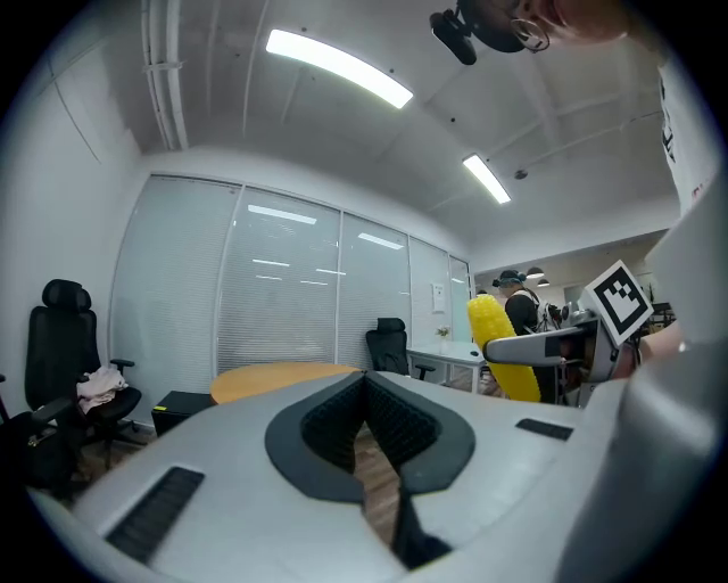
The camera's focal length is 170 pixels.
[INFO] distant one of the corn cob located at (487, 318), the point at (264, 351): point at (264, 351)
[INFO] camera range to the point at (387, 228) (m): 2.2
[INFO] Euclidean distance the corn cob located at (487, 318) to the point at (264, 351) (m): 1.6
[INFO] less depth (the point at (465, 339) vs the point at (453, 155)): point at (453, 155)
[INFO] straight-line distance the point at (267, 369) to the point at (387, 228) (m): 2.1
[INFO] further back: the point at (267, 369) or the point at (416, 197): point at (416, 197)
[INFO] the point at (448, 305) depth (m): 2.8
